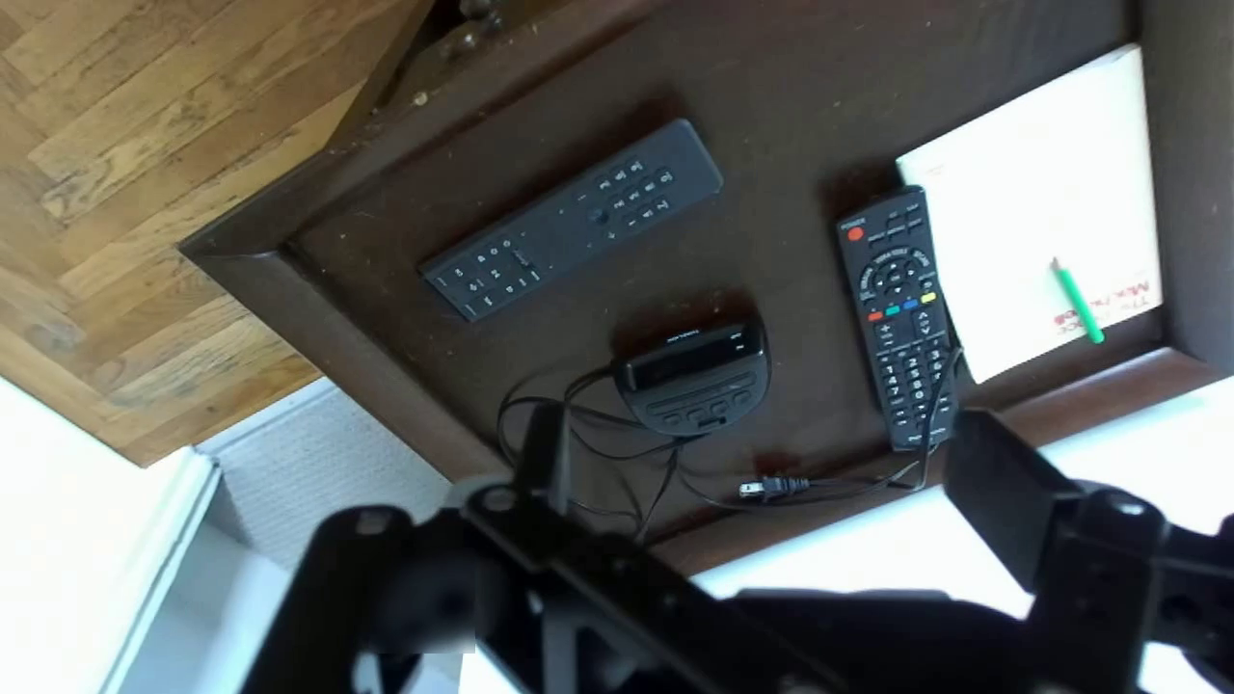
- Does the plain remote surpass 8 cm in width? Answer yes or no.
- No.
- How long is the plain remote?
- ~17.1 cm.
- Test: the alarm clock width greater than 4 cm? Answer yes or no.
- Yes.
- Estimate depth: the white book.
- ~41.0 cm.
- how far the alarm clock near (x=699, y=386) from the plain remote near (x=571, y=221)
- ~12.9 cm.
